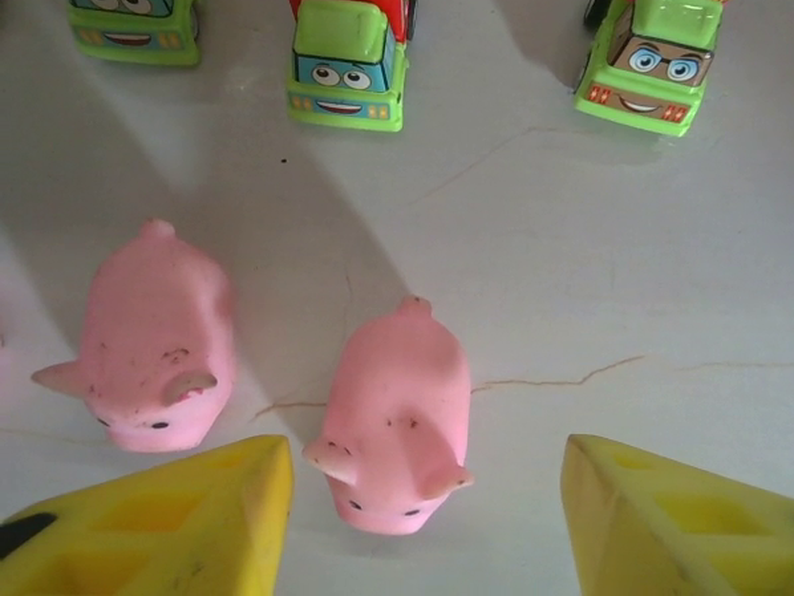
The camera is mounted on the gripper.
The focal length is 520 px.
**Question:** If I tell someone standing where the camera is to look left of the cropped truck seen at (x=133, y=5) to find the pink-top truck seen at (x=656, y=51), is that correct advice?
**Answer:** No.

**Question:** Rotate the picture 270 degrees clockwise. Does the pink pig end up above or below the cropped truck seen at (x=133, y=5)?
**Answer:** Above.

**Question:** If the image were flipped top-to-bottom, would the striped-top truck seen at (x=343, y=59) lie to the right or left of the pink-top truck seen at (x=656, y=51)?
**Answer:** Left.

